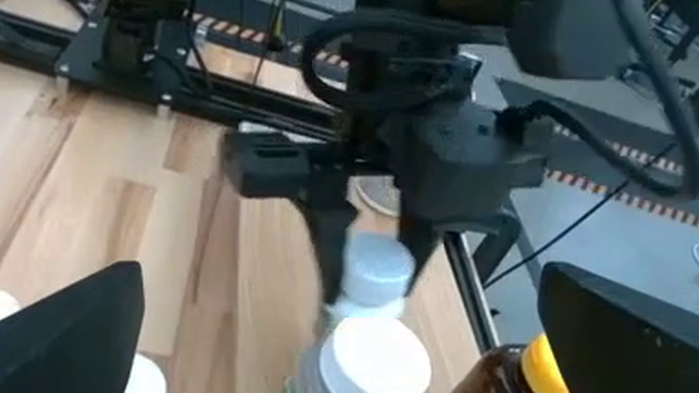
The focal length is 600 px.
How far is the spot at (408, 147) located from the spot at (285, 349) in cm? 19.6 cm.
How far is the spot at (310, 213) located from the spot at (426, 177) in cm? 6.7 cm.
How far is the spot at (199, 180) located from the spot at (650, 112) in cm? 402.2 cm.
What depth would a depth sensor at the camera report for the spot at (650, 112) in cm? 398.7 cm.
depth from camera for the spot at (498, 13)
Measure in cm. 24.7 cm.
